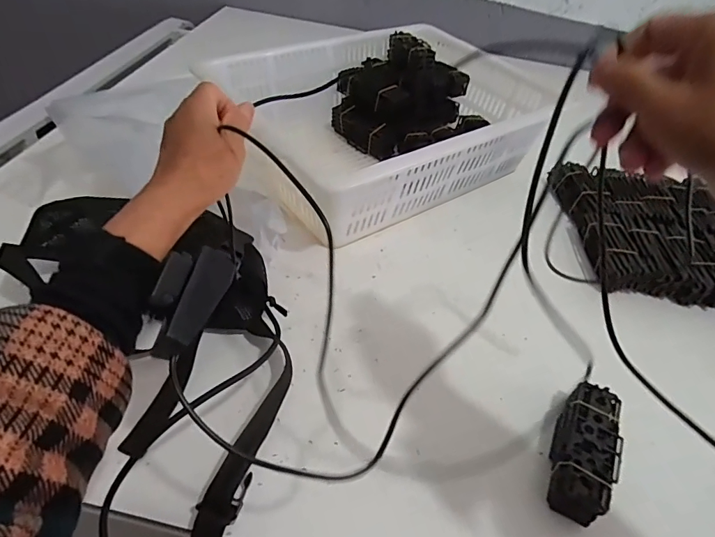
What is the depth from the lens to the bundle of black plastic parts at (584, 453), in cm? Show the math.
Opposite edges: (596, 384), (573, 521)
Real size parallel to the image plane ≈ 13.0 cm
Size in the image = sqrt((596 - 573)^2 + (521 - 384)^2) = 139 px
Focal length ≈ 450 px
Depth = focal length * real size / size in the image = 450 * 13.0 / 139 = 42.1 cm
